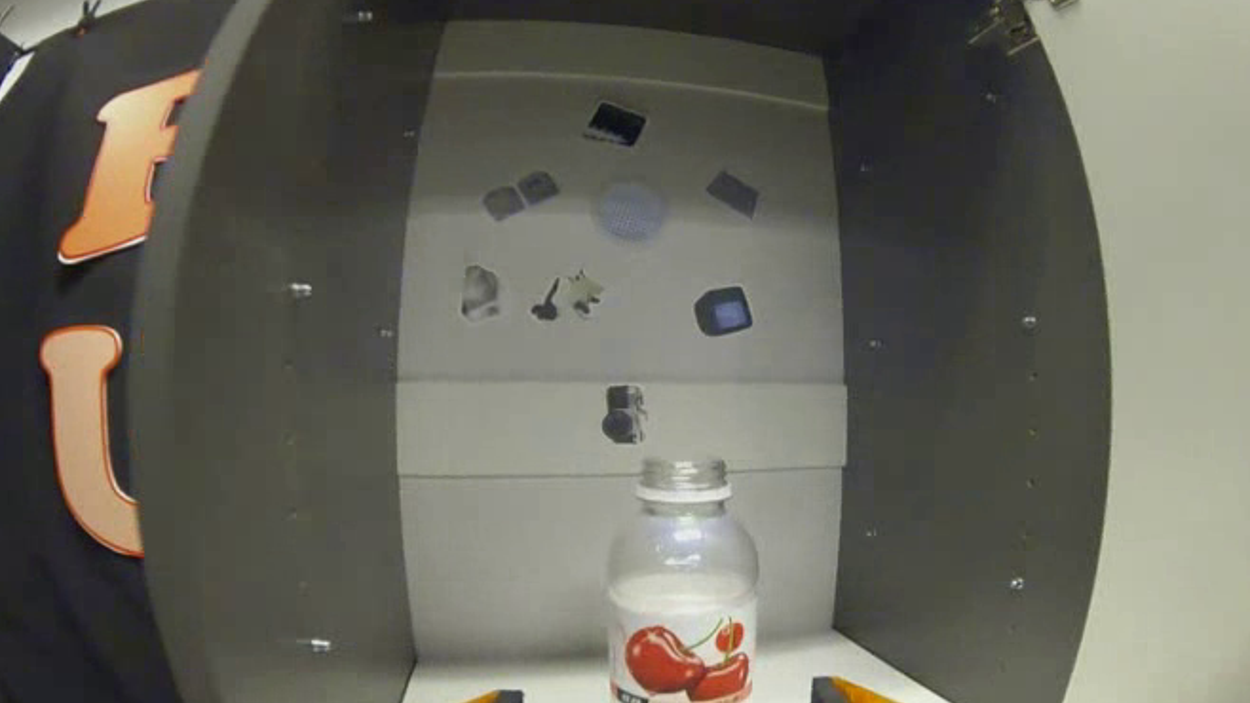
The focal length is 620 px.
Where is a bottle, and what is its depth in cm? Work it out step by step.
Pixel: (682, 578)
Endpoints: (608, 640), (755, 640)
Apparent size = 755 − 608 = 147 px
Real size ≈ 5.7 cm
Depth = focal length × real size / apparent size = 620 × 5.7 / 147 = 24.0 cm
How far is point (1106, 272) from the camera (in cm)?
22.3
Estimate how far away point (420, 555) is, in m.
0.416
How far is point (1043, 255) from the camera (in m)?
0.267
